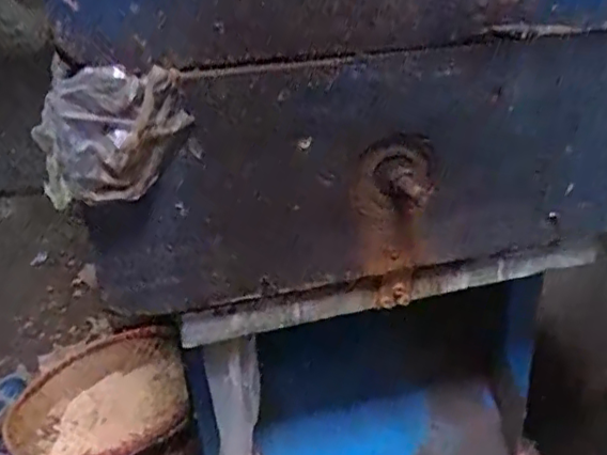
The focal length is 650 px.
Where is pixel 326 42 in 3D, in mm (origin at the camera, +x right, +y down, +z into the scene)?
(16, -130, 460)

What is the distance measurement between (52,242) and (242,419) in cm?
139.8

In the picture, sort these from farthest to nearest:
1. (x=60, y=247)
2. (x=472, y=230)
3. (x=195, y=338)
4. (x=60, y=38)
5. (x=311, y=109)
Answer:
1. (x=60, y=247)
2. (x=472, y=230)
3. (x=195, y=338)
4. (x=311, y=109)
5. (x=60, y=38)

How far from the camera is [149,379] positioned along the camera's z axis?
3.925 ft

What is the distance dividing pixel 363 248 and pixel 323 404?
0.668ft

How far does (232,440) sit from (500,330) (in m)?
0.37

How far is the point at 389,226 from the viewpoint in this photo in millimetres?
532

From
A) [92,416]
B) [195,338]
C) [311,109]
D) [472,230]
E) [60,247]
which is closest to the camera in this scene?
[311,109]

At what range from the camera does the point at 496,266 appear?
1.926 ft

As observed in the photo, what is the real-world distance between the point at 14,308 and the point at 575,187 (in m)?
1.50

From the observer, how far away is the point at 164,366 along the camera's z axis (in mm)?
1237

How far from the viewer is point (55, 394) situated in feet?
4.20

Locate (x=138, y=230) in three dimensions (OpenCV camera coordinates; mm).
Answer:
(-124, 2, 490)

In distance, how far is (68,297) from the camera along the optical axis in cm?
167.1

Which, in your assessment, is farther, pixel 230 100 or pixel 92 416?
pixel 92 416

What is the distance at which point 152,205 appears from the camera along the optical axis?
0.48 meters

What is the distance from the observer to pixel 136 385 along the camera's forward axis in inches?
46.60

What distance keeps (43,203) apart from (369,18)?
5.774 ft

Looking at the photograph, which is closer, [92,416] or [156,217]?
[156,217]

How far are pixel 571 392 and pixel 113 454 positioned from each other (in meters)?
0.73

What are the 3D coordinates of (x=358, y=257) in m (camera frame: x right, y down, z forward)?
(0.046, 0.025, 0.545)

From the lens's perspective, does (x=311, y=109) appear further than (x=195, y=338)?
No

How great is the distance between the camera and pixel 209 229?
19.36 inches
